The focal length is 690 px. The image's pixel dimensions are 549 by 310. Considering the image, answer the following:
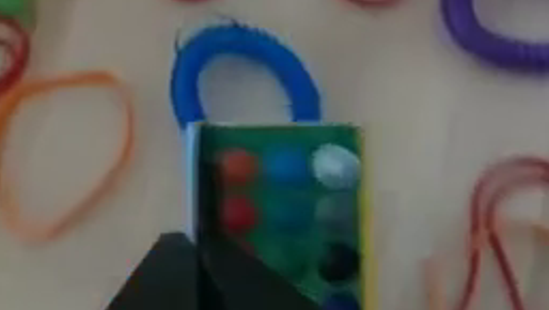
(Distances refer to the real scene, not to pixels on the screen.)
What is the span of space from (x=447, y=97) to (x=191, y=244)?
16.7cm

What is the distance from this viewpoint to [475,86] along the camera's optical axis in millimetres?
249

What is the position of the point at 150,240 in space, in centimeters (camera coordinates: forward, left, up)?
(24.1, 4.4, -3.0)

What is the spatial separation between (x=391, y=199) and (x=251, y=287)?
0.530 feet

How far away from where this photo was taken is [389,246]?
9.42 inches

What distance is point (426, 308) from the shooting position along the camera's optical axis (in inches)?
9.25

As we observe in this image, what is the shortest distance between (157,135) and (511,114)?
0.12 meters

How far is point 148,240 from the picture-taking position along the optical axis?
24.1cm

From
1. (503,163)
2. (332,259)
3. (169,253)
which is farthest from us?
(503,163)

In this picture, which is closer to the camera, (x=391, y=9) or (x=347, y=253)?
(x=347, y=253)

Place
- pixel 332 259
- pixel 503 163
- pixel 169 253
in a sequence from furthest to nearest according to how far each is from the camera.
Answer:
pixel 503 163 → pixel 332 259 → pixel 169 253

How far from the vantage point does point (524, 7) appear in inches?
9.98

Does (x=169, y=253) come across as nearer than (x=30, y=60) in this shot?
Yes

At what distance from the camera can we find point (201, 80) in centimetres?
25.2

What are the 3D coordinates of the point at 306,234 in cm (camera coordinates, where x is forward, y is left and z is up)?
(11.9, -0.5, -1.3)

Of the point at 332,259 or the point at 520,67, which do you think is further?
the point at 520,67

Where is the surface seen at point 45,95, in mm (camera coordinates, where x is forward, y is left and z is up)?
(253, 87, 23)

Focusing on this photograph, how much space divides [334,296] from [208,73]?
0.15 m

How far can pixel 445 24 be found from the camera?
0.25m

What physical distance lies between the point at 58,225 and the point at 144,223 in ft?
0.10

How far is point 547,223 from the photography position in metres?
0.24

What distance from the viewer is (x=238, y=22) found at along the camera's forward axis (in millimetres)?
257

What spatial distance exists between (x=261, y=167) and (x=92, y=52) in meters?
0.16
